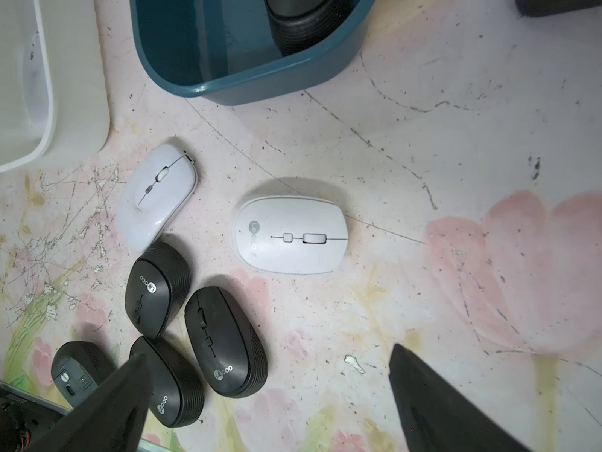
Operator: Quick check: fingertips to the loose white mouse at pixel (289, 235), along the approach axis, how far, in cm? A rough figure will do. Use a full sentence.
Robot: Counting only the direction the gripper points, the loose white mouse at pixel (289, 235) is ahead of the jaw tips by 10 centimetres.
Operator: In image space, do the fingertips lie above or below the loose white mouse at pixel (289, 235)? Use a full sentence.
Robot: The fingertips appear below the loose white mouse at pixel (289, 235) in the image.
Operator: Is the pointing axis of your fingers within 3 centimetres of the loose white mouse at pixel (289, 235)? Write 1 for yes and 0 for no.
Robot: 1
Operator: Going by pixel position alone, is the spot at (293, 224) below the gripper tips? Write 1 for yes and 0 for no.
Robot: 0.
